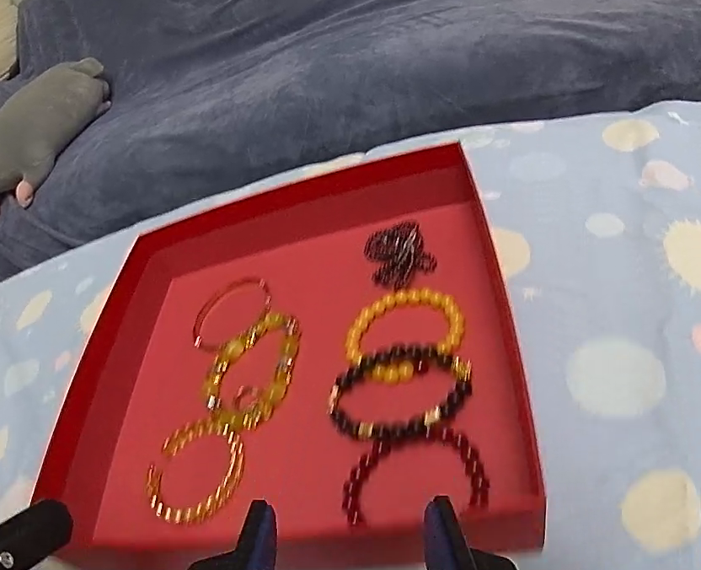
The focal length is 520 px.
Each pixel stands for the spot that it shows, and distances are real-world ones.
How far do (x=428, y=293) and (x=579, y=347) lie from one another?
0.290ft

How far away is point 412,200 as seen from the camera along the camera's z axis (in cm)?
34.8

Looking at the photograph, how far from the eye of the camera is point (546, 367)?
9.28 inches

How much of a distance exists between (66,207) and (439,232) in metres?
0.91

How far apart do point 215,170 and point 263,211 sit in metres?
0.58

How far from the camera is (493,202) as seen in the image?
344 millimetres

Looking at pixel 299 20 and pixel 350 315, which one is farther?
pixel 299 20

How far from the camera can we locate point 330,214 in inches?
14.10

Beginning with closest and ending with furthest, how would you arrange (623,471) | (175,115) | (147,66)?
1. (623,471)
2. (175,115)
3. (147,66)

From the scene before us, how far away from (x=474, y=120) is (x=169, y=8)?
91.4cm

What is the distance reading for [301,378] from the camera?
0.28 meters

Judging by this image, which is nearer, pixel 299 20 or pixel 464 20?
pixel 464 20

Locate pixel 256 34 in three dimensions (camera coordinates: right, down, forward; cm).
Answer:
(-21.1, -59.1, 110.8)

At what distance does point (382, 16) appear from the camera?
0.93 metres

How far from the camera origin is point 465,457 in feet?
0.69

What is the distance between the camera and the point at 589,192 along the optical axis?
32.3cm

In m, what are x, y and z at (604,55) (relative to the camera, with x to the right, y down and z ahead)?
(0.394, -0.384, 0.707)
